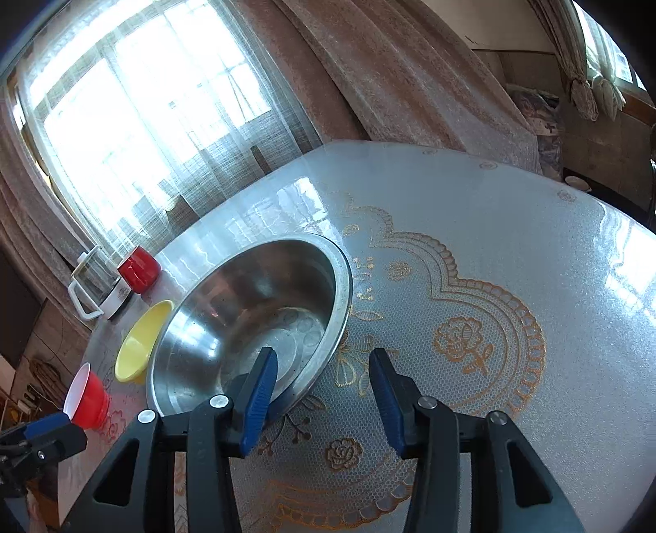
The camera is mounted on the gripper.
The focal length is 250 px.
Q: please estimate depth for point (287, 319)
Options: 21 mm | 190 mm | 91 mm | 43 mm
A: 190 mm
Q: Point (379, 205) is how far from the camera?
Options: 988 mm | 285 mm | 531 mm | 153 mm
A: 285 mm
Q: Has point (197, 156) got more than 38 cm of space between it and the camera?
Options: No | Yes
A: Yes
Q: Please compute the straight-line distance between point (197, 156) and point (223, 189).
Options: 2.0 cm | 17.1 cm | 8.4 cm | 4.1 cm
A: 17.1 cm
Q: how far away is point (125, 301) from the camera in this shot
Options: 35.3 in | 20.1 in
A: 20.1 in
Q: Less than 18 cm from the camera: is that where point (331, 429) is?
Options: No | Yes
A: Yes
